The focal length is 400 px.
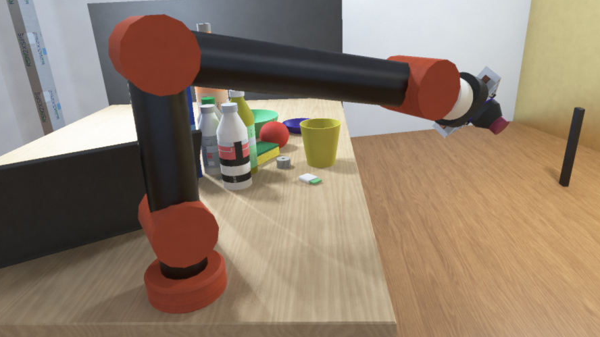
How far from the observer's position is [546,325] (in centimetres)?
141.5

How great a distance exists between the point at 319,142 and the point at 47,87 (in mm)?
2142

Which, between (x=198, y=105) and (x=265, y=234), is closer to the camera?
(x=265, y=234)

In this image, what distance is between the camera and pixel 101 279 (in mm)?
533

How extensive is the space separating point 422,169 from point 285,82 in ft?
8.32

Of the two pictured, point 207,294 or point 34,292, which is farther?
point 34,292

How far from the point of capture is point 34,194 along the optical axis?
49.6 centimetres

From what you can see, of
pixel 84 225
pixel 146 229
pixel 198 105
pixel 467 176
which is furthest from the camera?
pixel 467 176

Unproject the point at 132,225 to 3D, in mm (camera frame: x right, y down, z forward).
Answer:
(-264, 90, 638)

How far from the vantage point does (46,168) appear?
47.6 centimetres

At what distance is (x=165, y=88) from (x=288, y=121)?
0.79m

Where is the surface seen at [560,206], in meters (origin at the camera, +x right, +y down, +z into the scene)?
(1.433, 0.208, 2.226)

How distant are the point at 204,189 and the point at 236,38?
0.43m

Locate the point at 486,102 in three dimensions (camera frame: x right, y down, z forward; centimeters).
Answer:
(30.9, -10.8, 66.8)

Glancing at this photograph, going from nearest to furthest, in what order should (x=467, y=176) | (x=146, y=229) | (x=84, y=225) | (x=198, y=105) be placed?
1. (x=146, y=229)
2. (x=84, y=225)
3. (x=198, y=105)
4. (x=467, y=176)

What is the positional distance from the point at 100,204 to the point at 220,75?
0.965ft

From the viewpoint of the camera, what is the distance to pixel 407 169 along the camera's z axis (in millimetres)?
2827

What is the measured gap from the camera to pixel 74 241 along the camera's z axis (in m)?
0.60

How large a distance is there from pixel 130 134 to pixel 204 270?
838 millimetres

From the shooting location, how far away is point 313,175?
2.664 feet

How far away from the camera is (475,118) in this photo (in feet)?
2.23

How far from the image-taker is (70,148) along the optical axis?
1090mm
